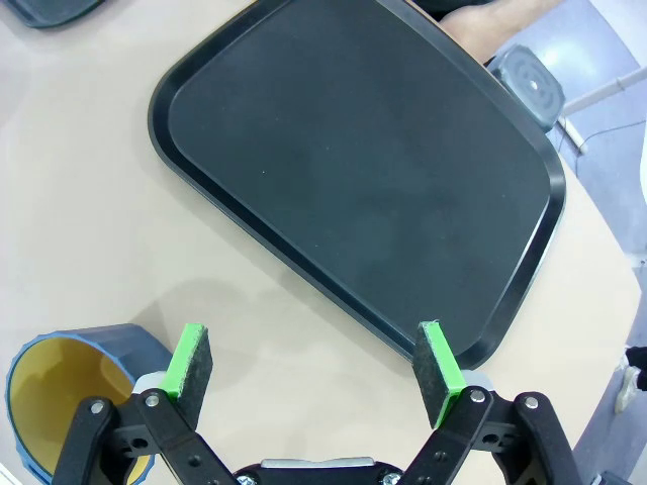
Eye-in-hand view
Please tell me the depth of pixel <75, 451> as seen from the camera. about 2.5 in
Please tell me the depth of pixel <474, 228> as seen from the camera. about 11.7 in
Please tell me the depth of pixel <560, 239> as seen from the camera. about 13.1 in
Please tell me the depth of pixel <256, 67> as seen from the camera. about 10.4 in
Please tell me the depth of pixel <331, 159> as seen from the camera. about 10.7 in
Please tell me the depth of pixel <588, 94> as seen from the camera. about 48.8 in
